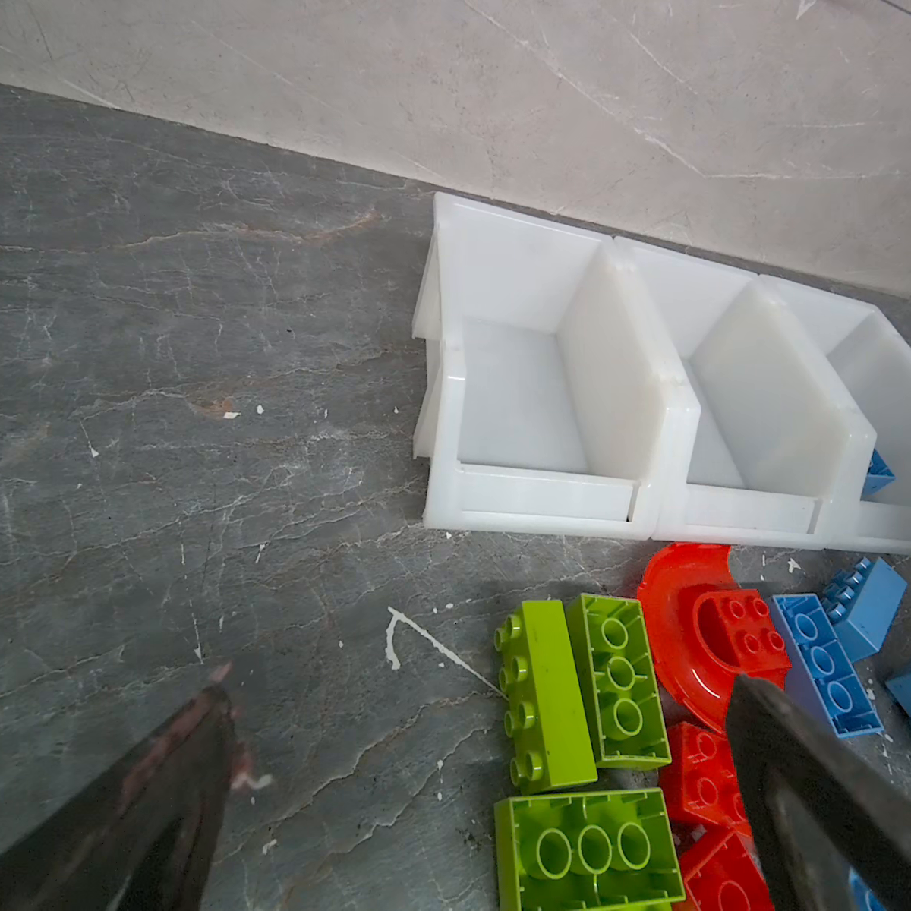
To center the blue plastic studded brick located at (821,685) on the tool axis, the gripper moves 0.168 m to the right and 0.131 m down.
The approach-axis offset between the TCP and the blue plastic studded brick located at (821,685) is 0.112 m.
